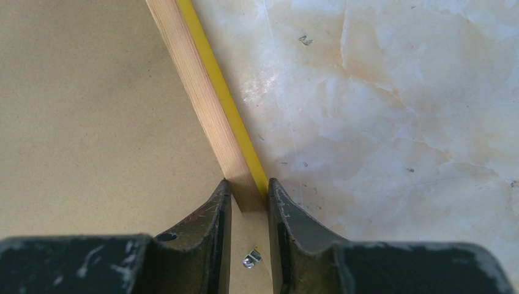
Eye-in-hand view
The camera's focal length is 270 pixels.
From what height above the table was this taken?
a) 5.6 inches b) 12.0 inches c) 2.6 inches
a)
